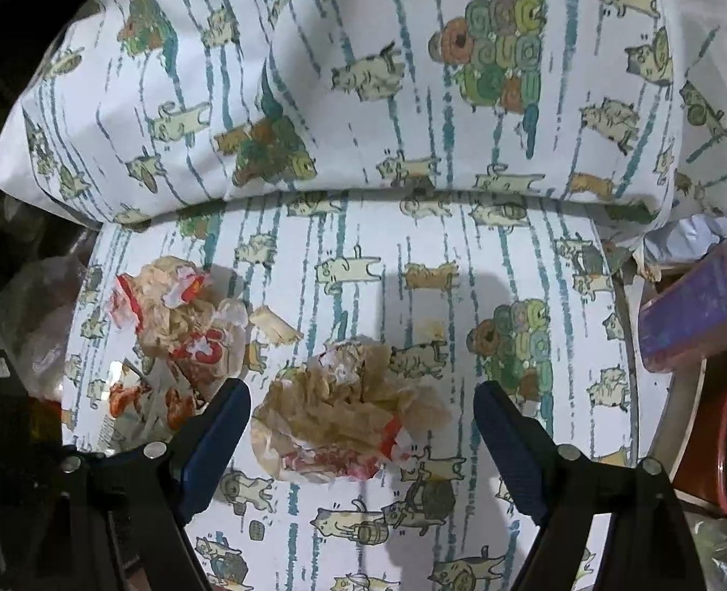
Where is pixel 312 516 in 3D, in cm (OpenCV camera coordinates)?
(-3.4, 15.3, 18.7)

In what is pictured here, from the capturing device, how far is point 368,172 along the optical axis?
0.221 meters

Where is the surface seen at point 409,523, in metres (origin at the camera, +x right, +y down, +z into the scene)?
(0.031, 0.152, 0.178)

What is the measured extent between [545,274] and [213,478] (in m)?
0.254

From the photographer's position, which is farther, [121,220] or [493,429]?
[121,220]

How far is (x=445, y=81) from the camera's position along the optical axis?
14.7 centimetres

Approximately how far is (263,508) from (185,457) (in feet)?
0.553

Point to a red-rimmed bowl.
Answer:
(724, 472)

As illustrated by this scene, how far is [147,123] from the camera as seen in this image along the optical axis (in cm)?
19.0

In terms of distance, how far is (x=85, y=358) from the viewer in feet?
0.850

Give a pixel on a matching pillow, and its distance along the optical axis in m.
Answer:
[360,71], 0.148 m

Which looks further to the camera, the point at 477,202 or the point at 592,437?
the point at 477,202

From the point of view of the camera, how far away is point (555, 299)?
224 mm

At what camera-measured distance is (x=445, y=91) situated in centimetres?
15.4

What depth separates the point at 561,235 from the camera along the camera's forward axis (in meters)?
0.243

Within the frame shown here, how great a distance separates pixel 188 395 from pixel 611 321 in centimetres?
32.9

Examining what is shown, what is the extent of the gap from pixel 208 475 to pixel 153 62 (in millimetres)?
284

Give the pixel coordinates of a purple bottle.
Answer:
(703,312)

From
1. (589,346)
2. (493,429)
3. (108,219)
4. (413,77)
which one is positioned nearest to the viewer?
(493,429)

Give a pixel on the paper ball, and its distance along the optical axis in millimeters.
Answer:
(349, 408), 161 millimeters

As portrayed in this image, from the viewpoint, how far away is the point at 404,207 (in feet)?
0.896
